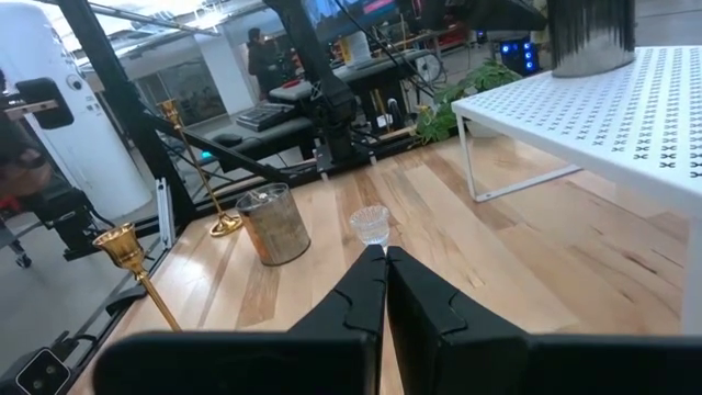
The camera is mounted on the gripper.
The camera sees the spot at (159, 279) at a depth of 22.4 inches.
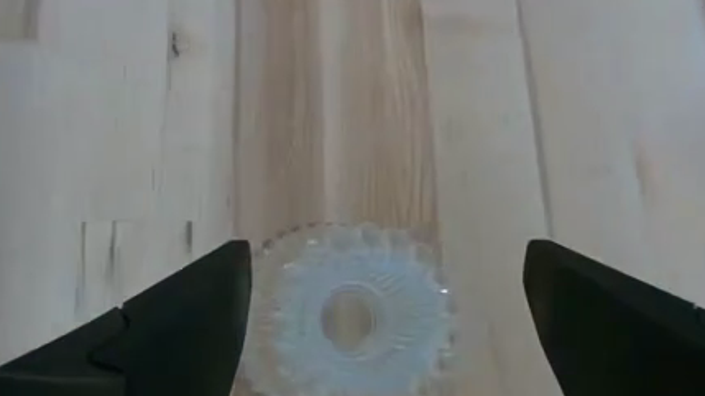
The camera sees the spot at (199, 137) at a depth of 9.0 inches.
